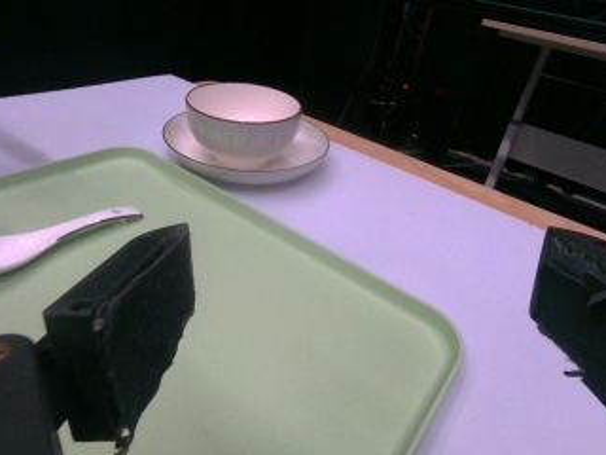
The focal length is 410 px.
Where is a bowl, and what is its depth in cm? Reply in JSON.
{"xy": [250, 105], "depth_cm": 45.9}
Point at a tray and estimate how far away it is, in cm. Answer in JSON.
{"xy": [317, 361], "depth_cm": 25.0}
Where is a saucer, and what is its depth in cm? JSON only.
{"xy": [303, 154], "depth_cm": 45.5}
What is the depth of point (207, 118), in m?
0.37
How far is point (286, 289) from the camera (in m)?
0.30
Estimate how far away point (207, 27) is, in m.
1.30
